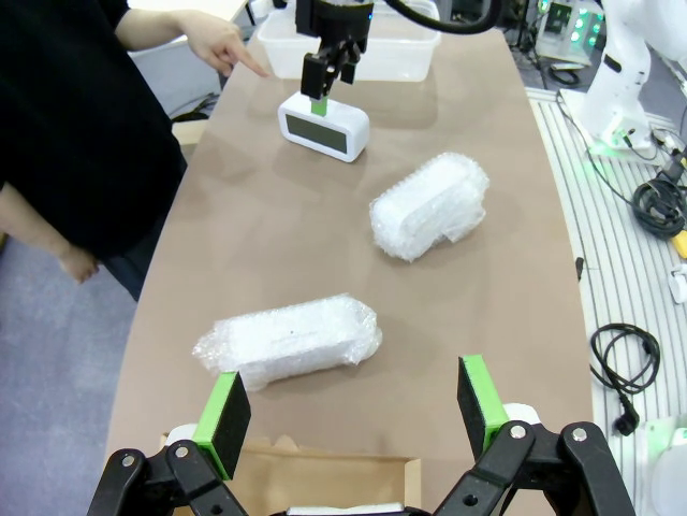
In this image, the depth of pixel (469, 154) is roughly 582 mm.
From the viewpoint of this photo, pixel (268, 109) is 655 mm away.
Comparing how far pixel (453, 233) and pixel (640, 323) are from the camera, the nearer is pixel (453, 233).
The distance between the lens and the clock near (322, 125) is 538 mm.
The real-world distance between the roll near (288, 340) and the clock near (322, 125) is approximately 321 mm.
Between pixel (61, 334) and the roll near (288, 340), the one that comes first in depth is the roll near (288, 340).
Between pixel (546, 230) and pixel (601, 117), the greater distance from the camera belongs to pixel (601, 117).
